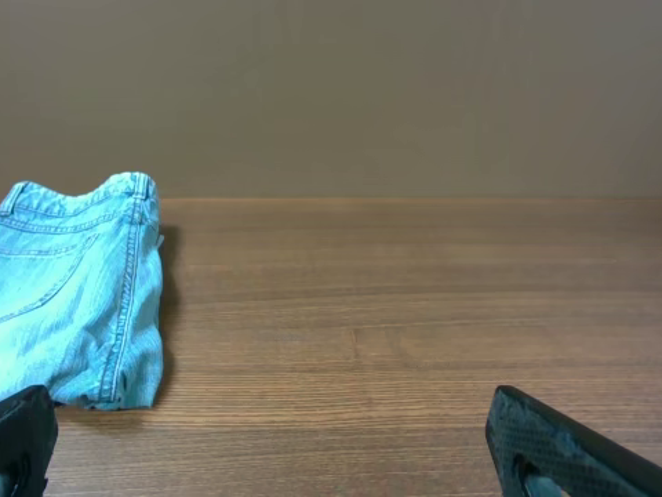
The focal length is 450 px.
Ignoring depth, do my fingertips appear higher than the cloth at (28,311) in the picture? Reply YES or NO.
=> NO.
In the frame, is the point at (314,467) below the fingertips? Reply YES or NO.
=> YES.
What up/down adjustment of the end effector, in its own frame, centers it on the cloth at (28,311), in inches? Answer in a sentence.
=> For the arm to point straight at the cloth at (28,311), its up/down shift in the gripper frame is 4.8 inches down.
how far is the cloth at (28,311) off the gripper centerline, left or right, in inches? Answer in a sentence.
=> Measured left/right from the fingertips, the cloth at (28,311) sits 7.5 inches left.
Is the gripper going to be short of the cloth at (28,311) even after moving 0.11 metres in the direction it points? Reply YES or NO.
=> YES.
